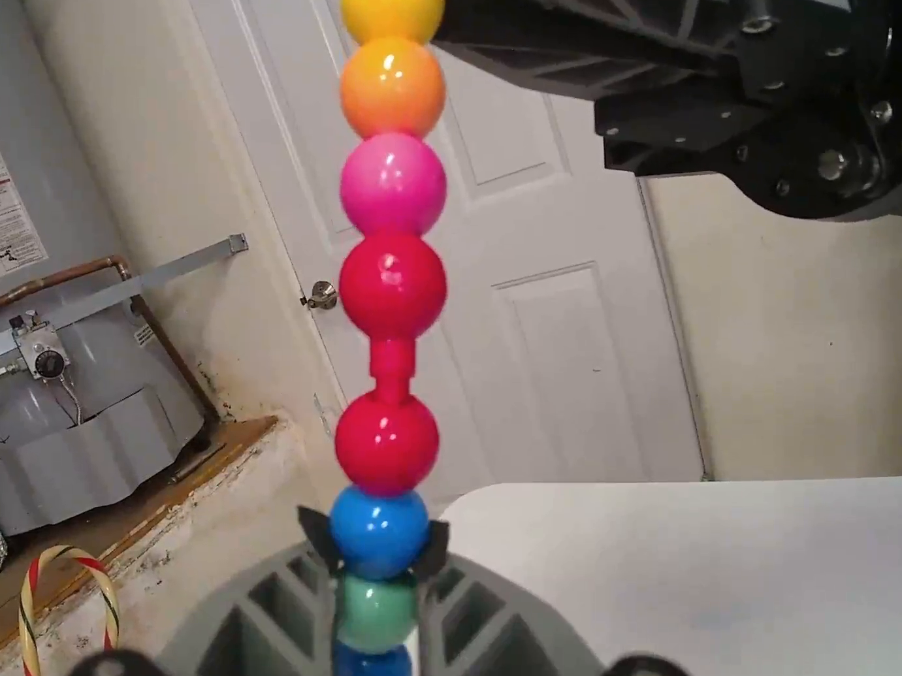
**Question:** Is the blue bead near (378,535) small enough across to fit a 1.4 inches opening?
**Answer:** Yep.

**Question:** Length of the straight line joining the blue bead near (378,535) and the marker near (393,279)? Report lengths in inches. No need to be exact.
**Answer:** 2

